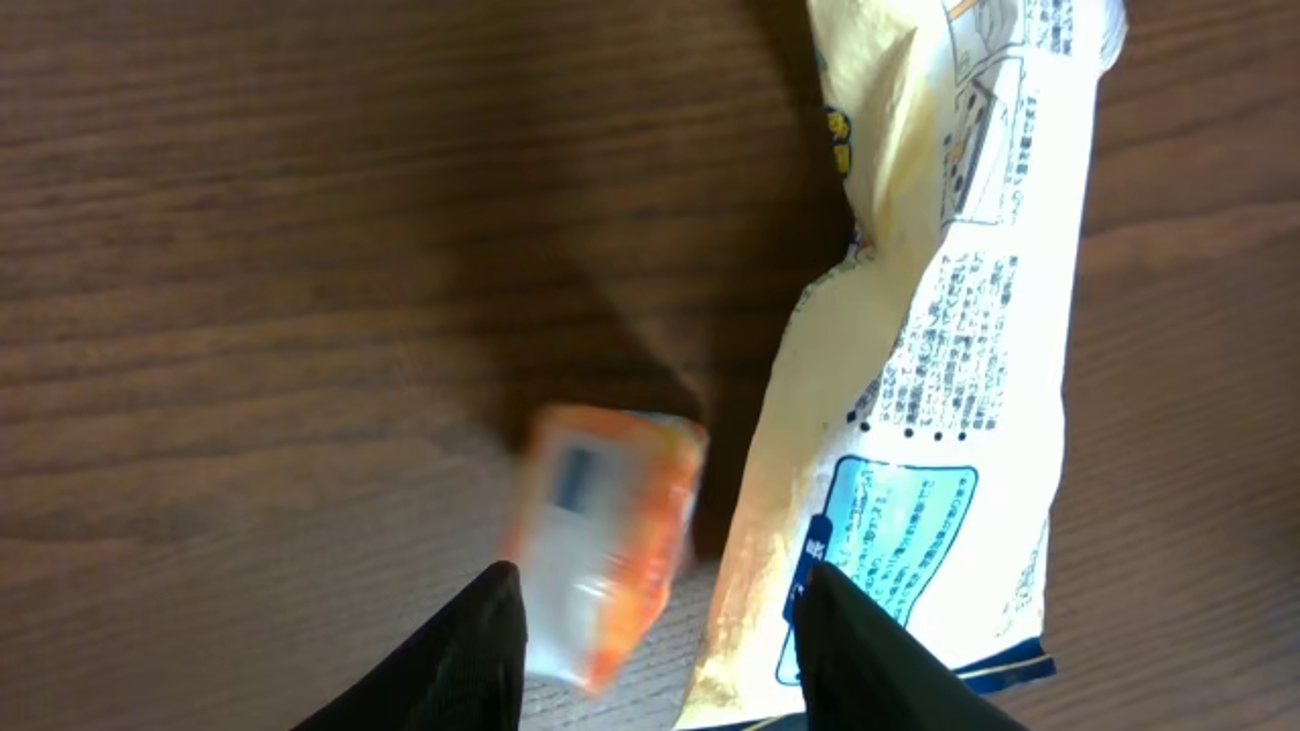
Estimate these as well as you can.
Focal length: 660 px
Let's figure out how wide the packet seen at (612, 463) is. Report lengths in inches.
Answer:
Somewhere near 1.6 inches.
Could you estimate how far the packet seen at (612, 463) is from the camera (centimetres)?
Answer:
About 15.8 centimetres.
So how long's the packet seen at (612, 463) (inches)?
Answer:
I'd put the packet seen at (612, 463) at 2.6 inches.
